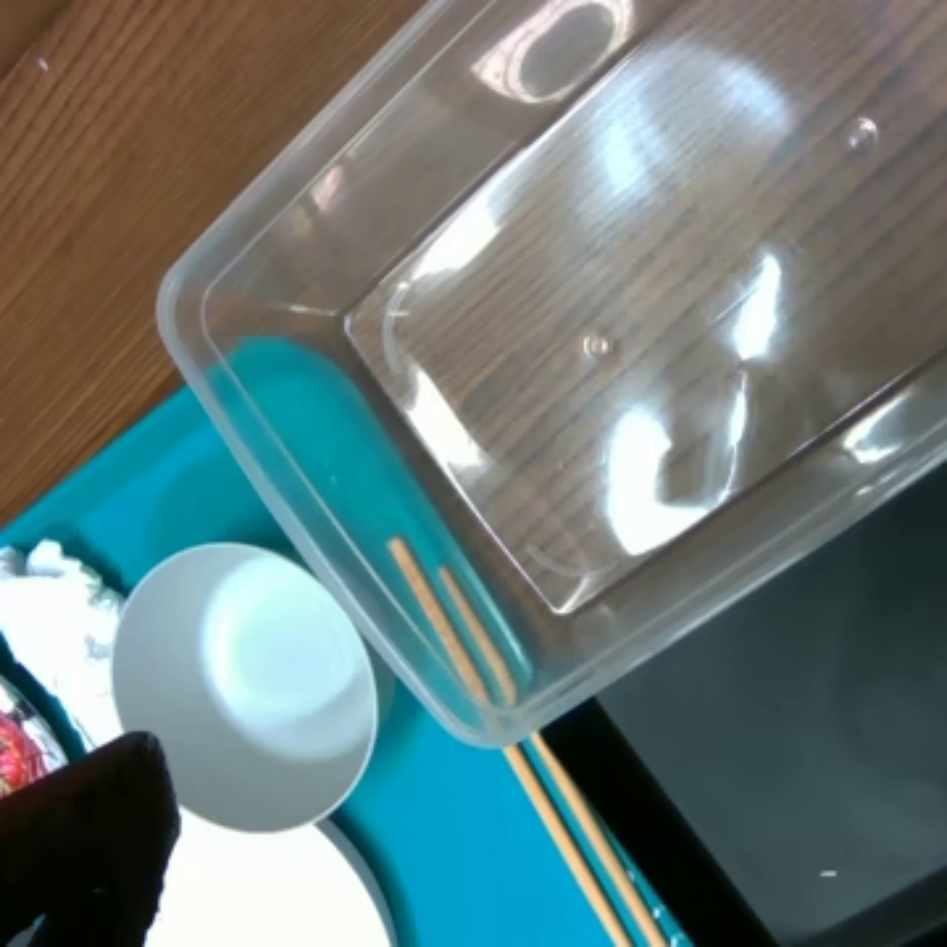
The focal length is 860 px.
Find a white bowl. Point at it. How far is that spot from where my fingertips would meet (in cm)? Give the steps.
Where the fingertips would meet: pixel (574, 783), depth ≈ 9.5 cm
White bowl: pixel (243, 669), depth ≈ 38.7 cm
Forward = object depth - fingertip depth = 38.7 - 9.5 = 29.2 cm
Right of the fingertips ≈ -15.1 cm
Down from the fingertips ≈ 5.6 cm
Straight-line distance = √(forward² + right² + down²) = √(29.2² + (-15.1)² + 5.6²) = 33.3 cm
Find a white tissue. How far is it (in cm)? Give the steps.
Location: (53, 608)
Edge pixels: (27, 668), (117, 595)
Apparent span = √((117 - 27)² + (668 - 595)²) = 116 px
Actual span ≈ 5.5 cm
Distance from the camera = focal length · actual span / apparent span = 860 · 5.5 / 116 = 40.8 cm
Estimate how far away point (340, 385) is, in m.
0.363
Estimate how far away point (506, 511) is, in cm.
35.7
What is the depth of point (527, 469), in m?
0.353
